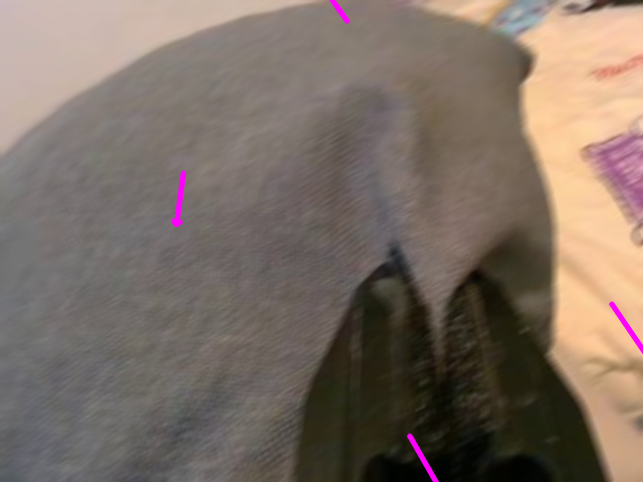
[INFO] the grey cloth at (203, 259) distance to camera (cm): 11.7
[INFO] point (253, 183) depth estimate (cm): 12.6
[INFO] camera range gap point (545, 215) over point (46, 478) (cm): 2.8
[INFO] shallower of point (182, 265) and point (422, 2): point (182, 265)
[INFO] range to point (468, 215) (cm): 10.4
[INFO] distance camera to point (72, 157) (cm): 15.3
